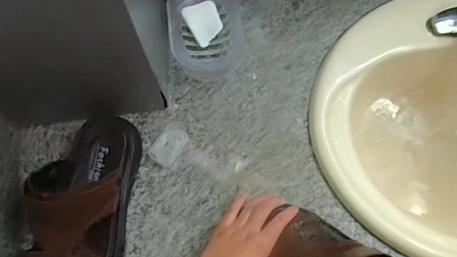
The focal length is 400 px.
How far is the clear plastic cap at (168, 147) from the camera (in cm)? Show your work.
Opposite edges: (182, 129), (156, 162)
Actual span ≈ 6.1 cm
Span in the image = sqrt((182 - 156)^2 + (162 - 129)^2) = 42 px
Depth = focal length * actual span / span in the image = 400 * 6.1 / 42 = 58.1 cm
